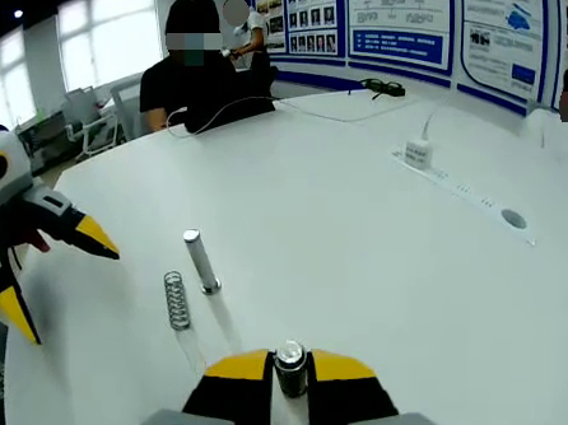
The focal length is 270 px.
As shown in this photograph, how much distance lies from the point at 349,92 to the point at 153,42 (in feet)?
13.95

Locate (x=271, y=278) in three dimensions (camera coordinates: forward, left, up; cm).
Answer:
(21.5, 1.0, -5.4)

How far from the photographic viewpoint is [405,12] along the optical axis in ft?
5.36

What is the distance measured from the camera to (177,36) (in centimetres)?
67.3

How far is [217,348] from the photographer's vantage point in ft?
0.54

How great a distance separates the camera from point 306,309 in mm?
187

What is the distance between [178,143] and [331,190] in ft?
1.18

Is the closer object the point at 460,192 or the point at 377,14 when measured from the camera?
the point at 460,192

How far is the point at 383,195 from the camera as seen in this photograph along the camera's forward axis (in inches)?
12.06

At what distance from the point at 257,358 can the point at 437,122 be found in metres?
0.69

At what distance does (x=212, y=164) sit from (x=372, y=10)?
8.368ft

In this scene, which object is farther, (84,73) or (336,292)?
(84,73)

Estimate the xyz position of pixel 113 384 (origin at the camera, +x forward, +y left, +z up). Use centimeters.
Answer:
(13.3, 12.3, -12.0)

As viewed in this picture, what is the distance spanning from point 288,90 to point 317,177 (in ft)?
12.63

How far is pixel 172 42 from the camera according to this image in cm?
67.8

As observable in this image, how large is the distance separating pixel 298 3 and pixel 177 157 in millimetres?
3431

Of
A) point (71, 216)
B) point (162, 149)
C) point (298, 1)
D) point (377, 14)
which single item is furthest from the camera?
point (298, 1)

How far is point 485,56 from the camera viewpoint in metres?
1.26

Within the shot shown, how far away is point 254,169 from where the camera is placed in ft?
1.25

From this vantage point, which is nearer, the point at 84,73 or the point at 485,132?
the point at 485,132

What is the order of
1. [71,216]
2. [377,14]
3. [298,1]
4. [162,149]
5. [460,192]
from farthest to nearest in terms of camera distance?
[298,1] > [377,14] > [162,149] > [460,192] > [71,216]

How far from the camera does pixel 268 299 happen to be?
0.20 meters

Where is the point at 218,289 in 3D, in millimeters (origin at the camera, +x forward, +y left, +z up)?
(207, 53, -62)
